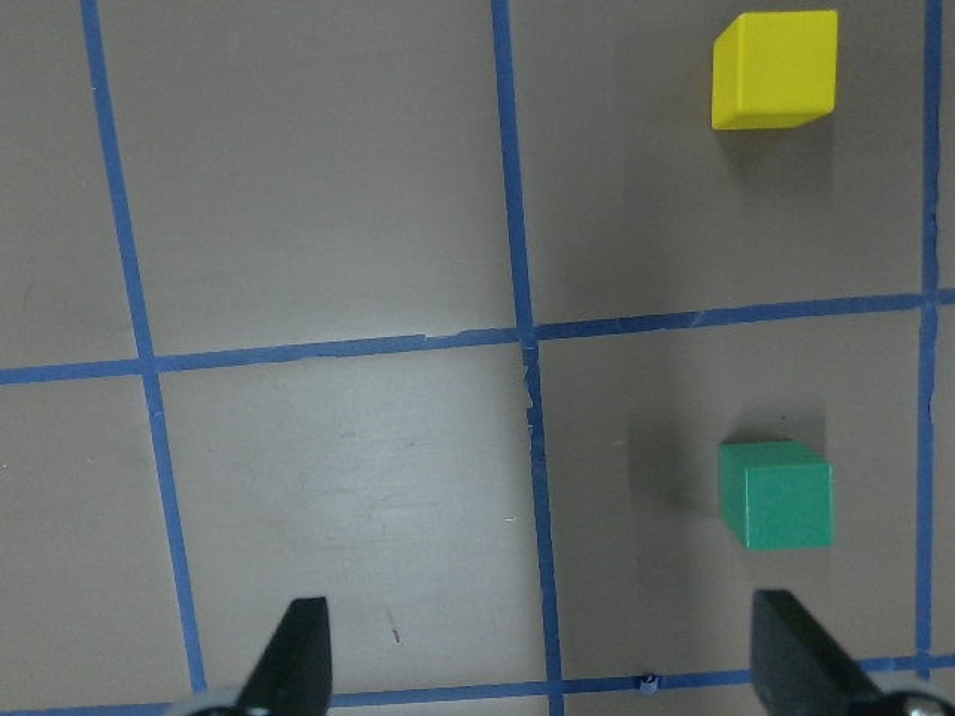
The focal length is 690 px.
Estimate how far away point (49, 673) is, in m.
0.471
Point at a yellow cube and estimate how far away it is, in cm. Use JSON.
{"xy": [773, 58], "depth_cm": 35.1}
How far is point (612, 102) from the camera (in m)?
0.402
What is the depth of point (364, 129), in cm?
40.9
